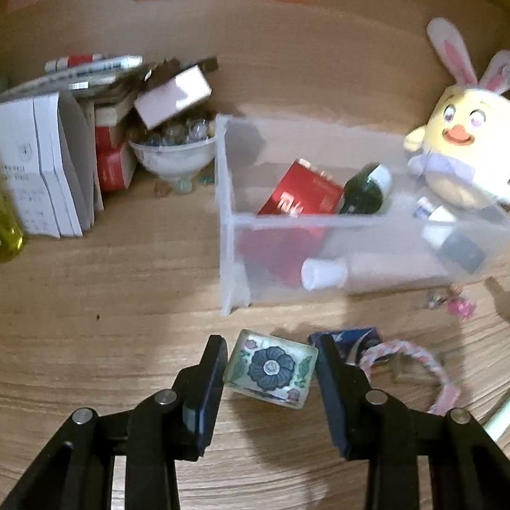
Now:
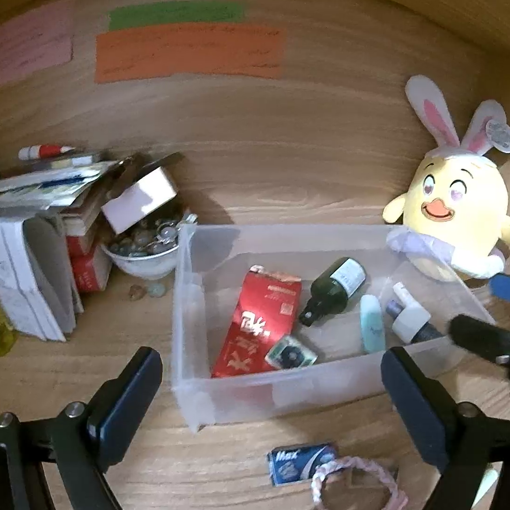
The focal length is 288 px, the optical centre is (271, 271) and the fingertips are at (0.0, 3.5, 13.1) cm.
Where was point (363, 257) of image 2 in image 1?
[389, 172]
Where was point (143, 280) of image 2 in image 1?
[168, 180]
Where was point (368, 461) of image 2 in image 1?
[416, 347]
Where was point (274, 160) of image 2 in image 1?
[303, 78]
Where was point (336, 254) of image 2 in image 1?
[367, 161]
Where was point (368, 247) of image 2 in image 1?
[392, 167]
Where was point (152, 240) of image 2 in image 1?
[184, 135]
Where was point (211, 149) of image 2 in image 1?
[243, 62]
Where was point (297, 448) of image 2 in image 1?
[340, 331]
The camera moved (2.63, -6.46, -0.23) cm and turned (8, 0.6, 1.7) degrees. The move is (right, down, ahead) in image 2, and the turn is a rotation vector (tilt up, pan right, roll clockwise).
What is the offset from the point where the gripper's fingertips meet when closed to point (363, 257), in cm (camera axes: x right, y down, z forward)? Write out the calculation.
Match in image 1: (389, 172)
Lens distortion: too large to triangulate
Estimated depth ≈ 32.8 cm
Right of the camera ≈ 10.8 cm
Down from the camera ≈ -1.6 cm
From the fingertips = (right, down, depth) - fingertips = (10.8, -1.6, 32.8) - (0.0, 3.5, 13.1) = (10.8, -5.1, 19.7) cm
Is that point where the fingertips would close? no
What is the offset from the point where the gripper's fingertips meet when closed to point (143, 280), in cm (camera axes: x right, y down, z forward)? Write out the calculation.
Match in image 1: (168, 180)
Lens distortion: too large to triangulate
Estimated depth ≈ 30.2 cm
Right of the camera ≈ -14.6 cm
Down from the camera ≈ 1.0 cm
From the fingertips = (right, down, depth) - fingertips = (-14.6, 1.0, 30.2) - (0.0, 3.5, 13.1) = (-14.6, -2.5, 17.1) cm
Is that point where the fingertips would close? no
